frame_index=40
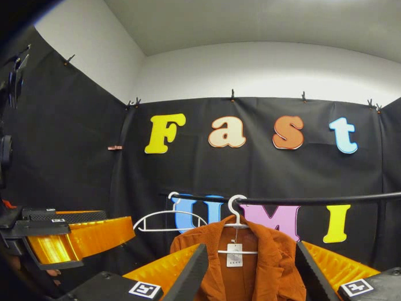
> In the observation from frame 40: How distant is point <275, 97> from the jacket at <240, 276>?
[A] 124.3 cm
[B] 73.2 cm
[A]
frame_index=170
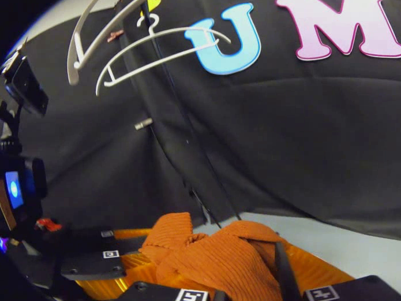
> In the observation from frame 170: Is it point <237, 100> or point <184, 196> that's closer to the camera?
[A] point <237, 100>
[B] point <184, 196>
[A]
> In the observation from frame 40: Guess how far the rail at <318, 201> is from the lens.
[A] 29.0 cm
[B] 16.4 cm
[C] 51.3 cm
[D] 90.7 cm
[A]
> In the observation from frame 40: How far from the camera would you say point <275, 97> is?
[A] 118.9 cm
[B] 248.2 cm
[A]
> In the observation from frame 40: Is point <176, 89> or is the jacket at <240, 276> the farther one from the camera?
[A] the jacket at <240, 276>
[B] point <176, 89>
[B]
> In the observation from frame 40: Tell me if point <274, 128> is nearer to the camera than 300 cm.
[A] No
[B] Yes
[B]
